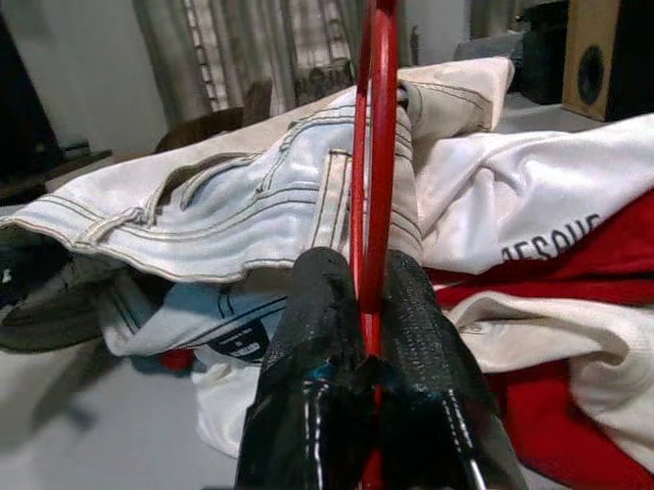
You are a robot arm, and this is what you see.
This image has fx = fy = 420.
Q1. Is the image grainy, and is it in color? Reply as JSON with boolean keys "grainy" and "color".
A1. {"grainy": true, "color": true}

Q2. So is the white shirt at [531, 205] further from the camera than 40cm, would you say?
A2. no

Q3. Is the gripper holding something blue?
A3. No, the thing between its fingers is red.

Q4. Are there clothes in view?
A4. Yes, there is a pile of clothes in view.

